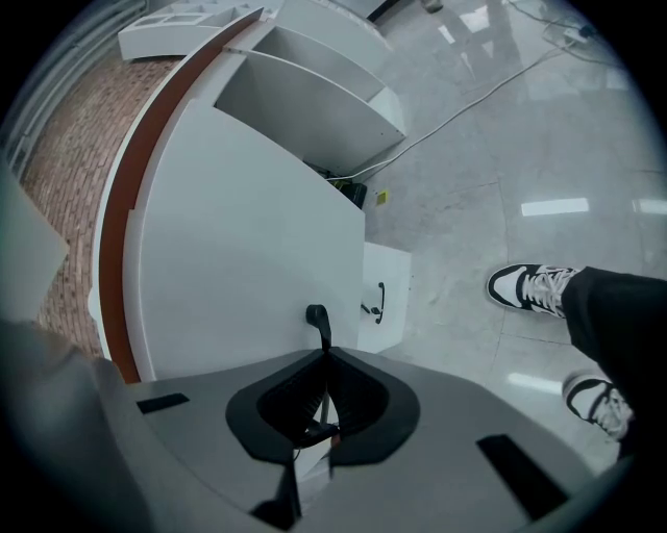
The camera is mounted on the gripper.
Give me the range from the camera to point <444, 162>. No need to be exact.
41 cm
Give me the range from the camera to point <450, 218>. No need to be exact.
41 cm
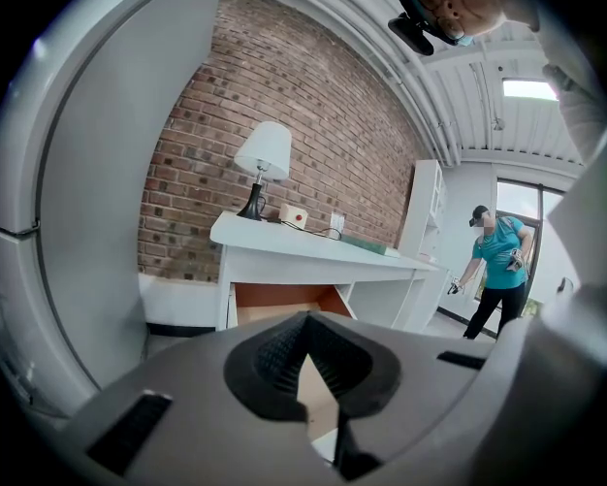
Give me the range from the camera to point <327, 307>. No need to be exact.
37 cm
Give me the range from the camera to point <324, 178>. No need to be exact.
86 cm
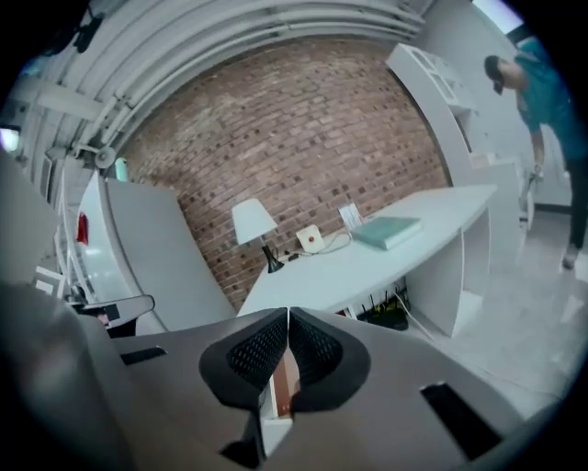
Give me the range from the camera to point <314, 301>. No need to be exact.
33 cm
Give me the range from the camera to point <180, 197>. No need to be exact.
80 cm
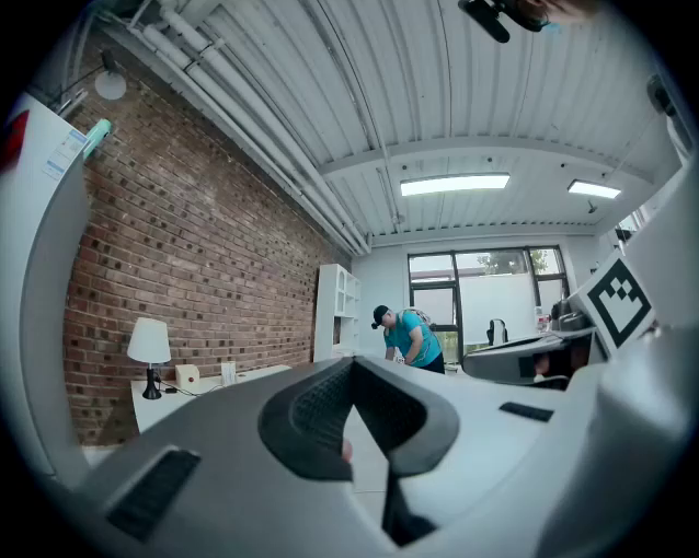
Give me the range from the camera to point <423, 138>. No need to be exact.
117 cm
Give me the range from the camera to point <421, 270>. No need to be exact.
301 cm
